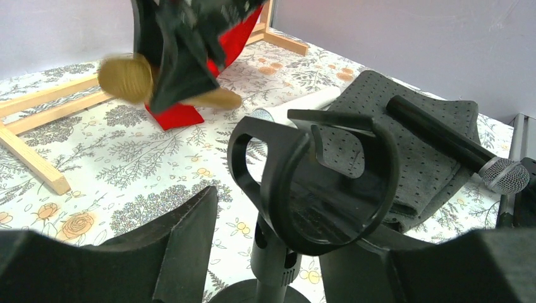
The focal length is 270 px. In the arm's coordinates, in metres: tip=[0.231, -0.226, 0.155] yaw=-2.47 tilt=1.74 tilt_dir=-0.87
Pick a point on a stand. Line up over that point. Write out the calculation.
Stand: at (32, 100)
Going straight down, the gripper lands at: (247, 288)
Gap right in the image: about -0.292 m
Gap up in the image: about 0.204 m
Image right, in the arm's axes = (cos(yaw), sin(yaw)) = (cos(-2.47), sin(-2.47)) = (-0.783, -0.622)
Image up, in the arm's axes = (-sin(yaw), cos(yaw)) = (0.622, -0.783)
Move = gap right * image right + gap up * image up = -0.292 * (-0.783, -0.622) + 0.204 * (0.622, -0.783) = (0.356, 0.022) m
Target = tip + move = (0.231, -0.226) + (0.356, 0.022) = (0.587, -0.204) m
Length of the move = sqrt(0.356^2 + 0.022^2) = 0.357 m
Lined up before the move (within 0.02 m)? 0.357 >= 0.02, so no
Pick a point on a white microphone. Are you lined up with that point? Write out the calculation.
White microphone: at (317, 100)
Going straight down, the gripper lands at: (247, 288)
Gap right in the image: about 0.101 m
Gap up in the image: about 0.327 m
Image right, in the arm's axes = (cos(yaw), sin(yaw)) = (cos(-2.47), sin(-2.47)) = (-0.783, -0.622)
Image up, in the arm's axes = (-sin(yaw), cos(yaw)) = (0.622, -0.783)
Move = gap right * image right + gap up * image up = 0.101 * (-0.783, -0.622) + 0.327 * (0.622, -0.783) = (0.124, -0.319) m
Target = tip + move = (0.231, -0.226) + (0.124, -0.319) = (0.355, -0.545) m
Length of the move = sqrt(0.124^2 + (-0.319)^2) = 0.342 m
Lined up (within 0.02 m)? 0.342 >= 0.02, so no
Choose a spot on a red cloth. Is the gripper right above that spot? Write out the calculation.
Red cloth: at (181, 116)
Going straight down, the gripper lands at: (247, 288)
Gap right in the image: about -0.119 m
Gap up in the image: about 0.258 m
Image right, in the arm's axes = (cos(yaw), sin(yaw)) = (cos(-2.47), sin(-2.47)) = (-0.783, -0.622)
Image up, in the arm's axes = (-sin(yaw), cos(yaw)) = (0.622, -0.783)
Move = gap right * image right + gap up * image up = -0.119 * (-0.783, -0.622) + 0.258 * (0.622, -0.783) = (0.254, -0.128) m
Target = tip + move = (0.231, -0.226) + (0.254, -0.128) = (0.485, -0.354) m
Length of the move = sqrt(0.254^2 + (-0.128)^2) = 0.284 m
Lined up (within 0.02 m)? 0.284 >= 0.02, so no
